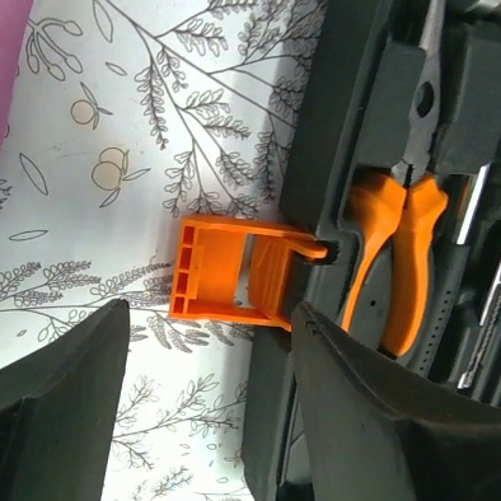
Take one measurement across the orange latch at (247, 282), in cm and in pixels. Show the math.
True size ≈ 3.7 cm
Opposite edges: (243, 323), (255, 221)
Size in the image = sqrt((255 - 243)^2 + (323 - 221)^2) = 103 px
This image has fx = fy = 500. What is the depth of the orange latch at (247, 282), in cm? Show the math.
Distance = focal length * true size / size in the image = 500 * 3.7 / 103 = 18.0 cm
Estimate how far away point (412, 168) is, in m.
0.182
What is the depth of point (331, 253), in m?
0.165
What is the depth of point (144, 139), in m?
0.155
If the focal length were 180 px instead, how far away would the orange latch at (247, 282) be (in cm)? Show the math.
Distance = focal length * true size / size in the image = 180 * 3.7 / 103 = 6.5 cm
